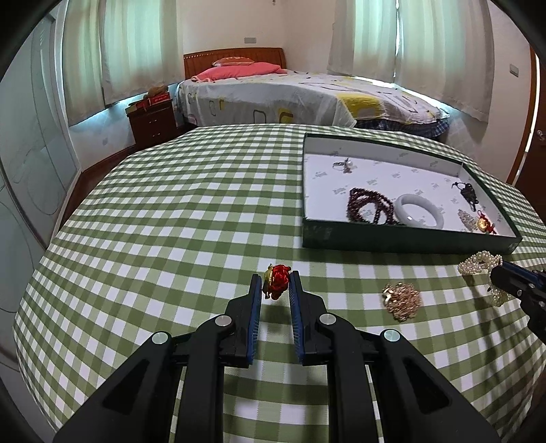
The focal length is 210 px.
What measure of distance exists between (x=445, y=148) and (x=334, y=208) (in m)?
0.580

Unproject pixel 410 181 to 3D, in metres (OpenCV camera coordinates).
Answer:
(0.209, -0.072, 0.272)

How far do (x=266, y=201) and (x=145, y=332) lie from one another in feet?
0.601

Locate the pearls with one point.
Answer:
(477,264)

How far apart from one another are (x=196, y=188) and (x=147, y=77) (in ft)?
7.352

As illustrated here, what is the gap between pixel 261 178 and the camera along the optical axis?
276 millimetres

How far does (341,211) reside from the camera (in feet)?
0.726

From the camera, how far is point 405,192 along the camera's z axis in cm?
25.1

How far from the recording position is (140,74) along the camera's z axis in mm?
1345

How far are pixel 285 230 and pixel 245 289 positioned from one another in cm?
7.2

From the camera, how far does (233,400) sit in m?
0.097

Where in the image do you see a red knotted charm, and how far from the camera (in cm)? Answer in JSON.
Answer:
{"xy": [279, 284], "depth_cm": 10.5}

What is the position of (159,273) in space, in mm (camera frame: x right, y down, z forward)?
(-107, 42, 168)

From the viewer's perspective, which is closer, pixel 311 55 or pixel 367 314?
pixel 367 314

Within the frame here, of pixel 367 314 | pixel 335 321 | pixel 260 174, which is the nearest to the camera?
pixel 335 321

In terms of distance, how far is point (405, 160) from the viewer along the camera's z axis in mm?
306

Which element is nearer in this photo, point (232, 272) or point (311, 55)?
point (232, 272)

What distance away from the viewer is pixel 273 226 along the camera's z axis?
0.209 meters

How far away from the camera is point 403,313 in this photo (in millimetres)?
131

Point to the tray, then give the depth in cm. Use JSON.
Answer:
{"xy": [402, 239], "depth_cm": 16.2}
